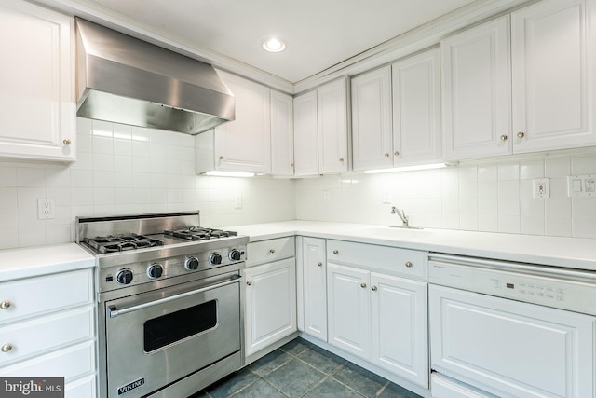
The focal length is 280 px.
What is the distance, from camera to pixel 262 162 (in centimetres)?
243

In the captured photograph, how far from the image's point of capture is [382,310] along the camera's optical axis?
1769mm

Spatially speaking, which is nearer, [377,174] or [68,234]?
[68,234]

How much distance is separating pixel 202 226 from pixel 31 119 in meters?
1.26

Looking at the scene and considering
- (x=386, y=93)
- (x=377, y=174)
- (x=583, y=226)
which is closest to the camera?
(x=583, y=226)

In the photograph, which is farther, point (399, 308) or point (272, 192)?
point (272, 192)

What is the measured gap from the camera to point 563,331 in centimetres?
117

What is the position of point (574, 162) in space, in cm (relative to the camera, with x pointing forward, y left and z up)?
(161, -159, 21)

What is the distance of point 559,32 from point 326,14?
1.20 metres

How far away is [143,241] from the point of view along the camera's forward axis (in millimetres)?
1570

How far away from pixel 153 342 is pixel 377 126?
6.70 ft

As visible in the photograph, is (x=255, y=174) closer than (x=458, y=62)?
No

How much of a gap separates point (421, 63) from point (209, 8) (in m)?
1.39

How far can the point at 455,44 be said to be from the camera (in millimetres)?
1722

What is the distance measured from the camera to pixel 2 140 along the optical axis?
52.1 inches

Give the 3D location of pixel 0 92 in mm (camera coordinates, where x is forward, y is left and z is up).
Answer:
(1318, 1408, 502)

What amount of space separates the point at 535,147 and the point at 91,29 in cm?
250

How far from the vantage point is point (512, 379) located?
1.29 metres

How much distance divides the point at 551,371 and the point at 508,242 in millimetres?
598

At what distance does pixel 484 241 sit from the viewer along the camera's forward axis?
1555 millimetres

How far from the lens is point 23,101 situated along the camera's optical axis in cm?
138

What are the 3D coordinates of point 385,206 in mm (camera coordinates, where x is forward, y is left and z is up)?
(2434, -761, -65)

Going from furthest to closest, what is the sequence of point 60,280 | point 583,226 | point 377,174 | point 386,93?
point 377,174, point 386,93, point 583,226, point 60,280
